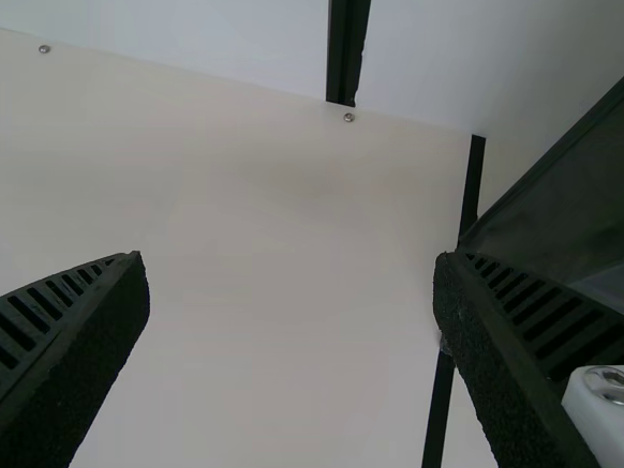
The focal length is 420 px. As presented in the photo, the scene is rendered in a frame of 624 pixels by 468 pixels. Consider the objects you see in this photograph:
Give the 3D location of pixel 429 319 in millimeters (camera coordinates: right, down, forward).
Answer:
(124, 91, 443)

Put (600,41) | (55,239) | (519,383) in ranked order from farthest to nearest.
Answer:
(55,239) > (600,41) > (519,383)

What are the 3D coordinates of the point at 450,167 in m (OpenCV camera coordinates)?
(0.172, -0.082, 0.519)

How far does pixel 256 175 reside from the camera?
512 millimetres

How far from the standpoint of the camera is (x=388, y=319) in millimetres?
443

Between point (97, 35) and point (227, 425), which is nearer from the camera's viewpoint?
point (227, 425)

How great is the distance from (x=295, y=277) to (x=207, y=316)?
101 millimetres

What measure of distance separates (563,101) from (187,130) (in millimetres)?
443

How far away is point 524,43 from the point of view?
40.4cm

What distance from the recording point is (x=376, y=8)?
0.414 metres

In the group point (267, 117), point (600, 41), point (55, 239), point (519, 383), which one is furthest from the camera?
point (267, 117)

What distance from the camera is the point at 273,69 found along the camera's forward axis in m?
0.531

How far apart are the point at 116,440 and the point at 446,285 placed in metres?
0.405

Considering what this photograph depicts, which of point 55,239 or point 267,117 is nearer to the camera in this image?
point 55,239

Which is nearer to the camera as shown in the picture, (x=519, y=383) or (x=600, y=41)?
(x=519, y=383)

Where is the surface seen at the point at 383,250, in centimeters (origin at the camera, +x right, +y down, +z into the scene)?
(8.0, 1.8, 47.4)

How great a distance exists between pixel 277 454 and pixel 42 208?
37.9 centimetres

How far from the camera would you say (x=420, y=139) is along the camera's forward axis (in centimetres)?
53.4

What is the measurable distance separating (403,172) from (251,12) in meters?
0.252

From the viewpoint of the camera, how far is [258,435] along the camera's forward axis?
0.397 metres

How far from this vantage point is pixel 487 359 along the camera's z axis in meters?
0.080

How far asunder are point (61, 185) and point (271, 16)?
31.4 centimetres

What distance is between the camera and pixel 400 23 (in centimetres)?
42.3
